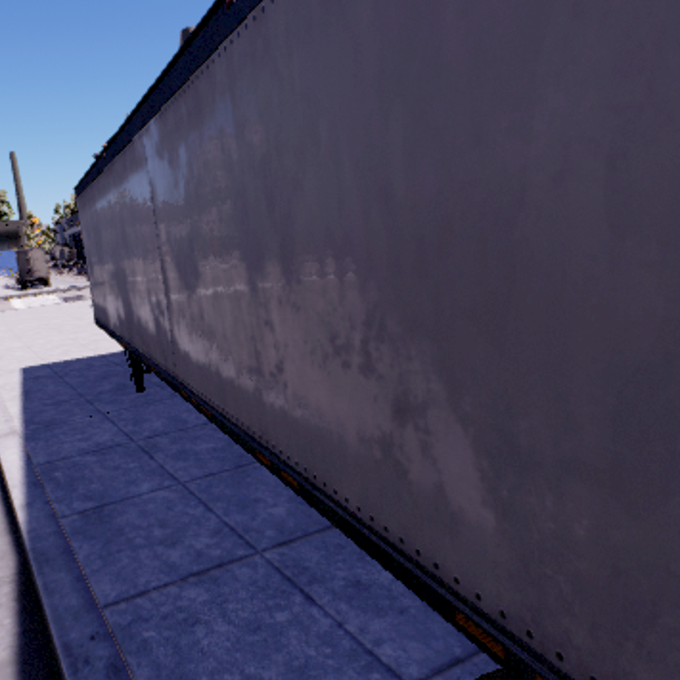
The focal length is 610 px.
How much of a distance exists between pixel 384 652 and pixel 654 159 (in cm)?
302

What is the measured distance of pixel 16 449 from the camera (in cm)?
744

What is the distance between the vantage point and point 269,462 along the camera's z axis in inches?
155

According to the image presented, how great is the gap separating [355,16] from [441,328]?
121 cm

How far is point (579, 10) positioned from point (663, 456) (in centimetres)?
106

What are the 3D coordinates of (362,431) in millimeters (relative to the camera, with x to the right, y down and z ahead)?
(88, 425, 2812)

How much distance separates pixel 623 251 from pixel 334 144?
4.70 feet

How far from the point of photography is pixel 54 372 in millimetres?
12455

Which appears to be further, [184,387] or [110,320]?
[110,320]

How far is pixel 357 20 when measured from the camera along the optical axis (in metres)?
2.37

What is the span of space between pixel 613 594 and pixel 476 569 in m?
0.58

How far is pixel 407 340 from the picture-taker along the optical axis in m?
2.39

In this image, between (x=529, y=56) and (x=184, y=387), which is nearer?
(x=529, y=56)

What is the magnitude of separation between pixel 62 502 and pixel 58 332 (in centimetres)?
1501

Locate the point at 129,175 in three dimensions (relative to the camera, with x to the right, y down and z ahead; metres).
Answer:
(-2.40, -1.84, 6.74)

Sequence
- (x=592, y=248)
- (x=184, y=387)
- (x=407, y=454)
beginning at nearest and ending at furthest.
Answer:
(x=592, y=248) < (x=407, y=454) < (x=184, y=387)

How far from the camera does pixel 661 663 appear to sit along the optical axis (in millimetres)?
1617

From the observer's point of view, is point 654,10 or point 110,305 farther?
point 110,305

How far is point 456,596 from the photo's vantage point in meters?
2.34

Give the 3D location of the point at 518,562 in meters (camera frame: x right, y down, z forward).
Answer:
(0.56, 0.72, 2.03)

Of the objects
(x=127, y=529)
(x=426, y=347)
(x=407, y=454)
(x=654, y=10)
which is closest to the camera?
(x=654, y=10)

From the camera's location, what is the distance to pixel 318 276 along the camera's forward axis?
2.96 metres

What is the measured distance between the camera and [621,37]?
1485 mm
